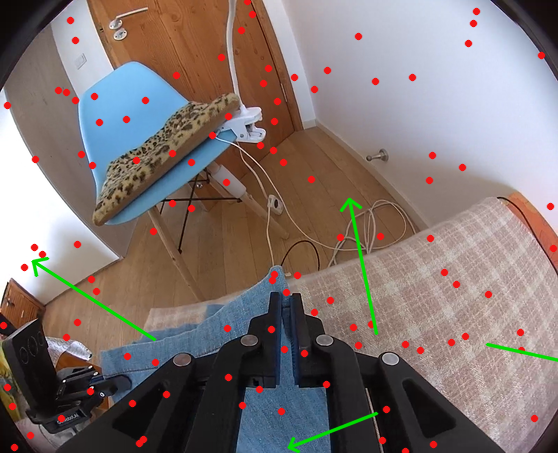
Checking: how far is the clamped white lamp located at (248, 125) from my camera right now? 398 millimetres
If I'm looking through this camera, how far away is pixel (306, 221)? 761 millimetres
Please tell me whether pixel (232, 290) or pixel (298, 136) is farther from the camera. Pixel (298, 136)
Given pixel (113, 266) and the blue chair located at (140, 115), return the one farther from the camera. Pixel (113, 266)
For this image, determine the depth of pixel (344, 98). 737 millimetres
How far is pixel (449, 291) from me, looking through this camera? 150 millimetres
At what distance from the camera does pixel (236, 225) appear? 857 millimetres
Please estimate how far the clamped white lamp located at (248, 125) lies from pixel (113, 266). 1179 millimetres
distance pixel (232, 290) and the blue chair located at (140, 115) 662 millimetres
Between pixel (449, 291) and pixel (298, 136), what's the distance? 1256 millimetres
